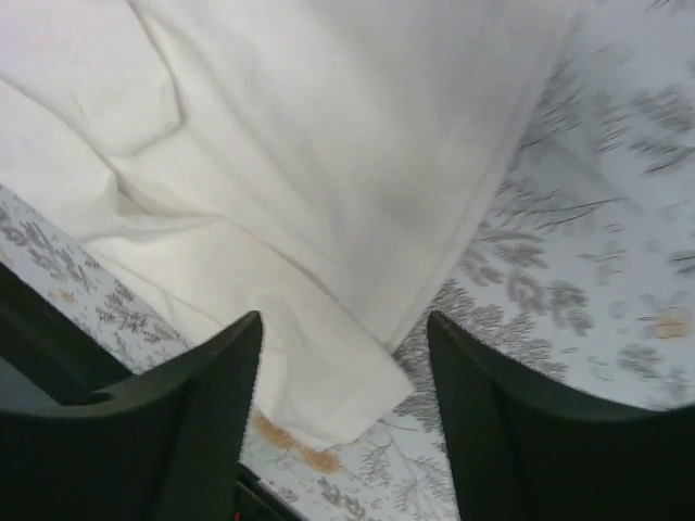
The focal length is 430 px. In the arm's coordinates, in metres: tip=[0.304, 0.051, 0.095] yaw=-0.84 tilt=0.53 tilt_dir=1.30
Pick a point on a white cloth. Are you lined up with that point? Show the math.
White cloth: at (319, 189)
Spot straight below the gripper: (394, 236)
Offset right in the image ≈ -0.042 m
Offset up in the image ≈ 0.023 m
Image right, in the arm's axes = (cos(yaw), sin(yaw)) = (cos(-0.84), sin(-0.84)) = (0.667, -0.745)
Image up, in the arm's axes = (-sin(yaw), cos(yaw)) = (0.745, 0.667)
Move = offset right · image right + offset up · image up = -0.042 · (0.667, -0.745) + 0.023 · (0.745, 0.667) = (-0.011, 0.047) m
New position = tip + move = (0.304, 0.051) + (-0.011, 0.047) = (0.293, 0.098) m
Distance to move = √((-0.011)² + 0.047²) = 0.048 m
Lined up (within 0.02 m)? 0.048 ≥ 0.02, so no
